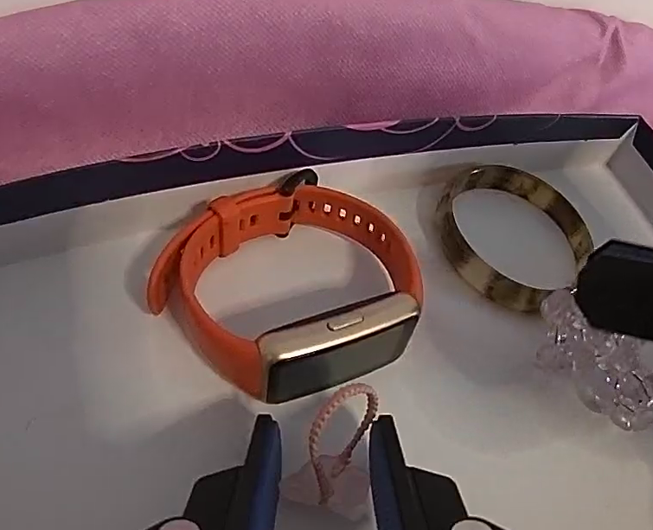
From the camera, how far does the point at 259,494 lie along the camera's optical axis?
3.46 inches

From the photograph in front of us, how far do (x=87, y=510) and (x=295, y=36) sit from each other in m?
0.18

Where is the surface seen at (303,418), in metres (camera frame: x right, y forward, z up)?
(-0.006, 0.132, -0.039)

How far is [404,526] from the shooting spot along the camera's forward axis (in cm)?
8.0

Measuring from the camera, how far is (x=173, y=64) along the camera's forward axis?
0.620 feet

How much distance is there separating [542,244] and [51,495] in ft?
0.58

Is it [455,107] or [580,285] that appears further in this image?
[455,107]

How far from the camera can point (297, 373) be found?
12.4 cm

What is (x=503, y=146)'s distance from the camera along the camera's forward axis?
0.19m

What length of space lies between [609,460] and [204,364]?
0.12 m

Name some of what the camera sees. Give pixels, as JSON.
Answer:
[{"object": "tortoiseshell bangle", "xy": [515, 238]}, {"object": "cord", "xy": [337, 460]}, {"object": "orange smart band", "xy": [290, 296]}, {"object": "clear crystal bead bracelet", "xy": [603, 367]}]

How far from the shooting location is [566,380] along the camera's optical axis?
152 mm

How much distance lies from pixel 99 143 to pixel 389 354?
14.3 centimetres

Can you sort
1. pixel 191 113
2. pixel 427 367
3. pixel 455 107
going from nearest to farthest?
pixel 427 367 < pixel 191 113 < pixel 455 107

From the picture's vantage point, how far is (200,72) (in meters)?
0.20

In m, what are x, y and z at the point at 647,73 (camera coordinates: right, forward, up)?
(0.206, 0.282, 0.126)

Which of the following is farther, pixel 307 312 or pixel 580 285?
pixel 307 312

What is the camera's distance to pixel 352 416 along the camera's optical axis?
134 mm
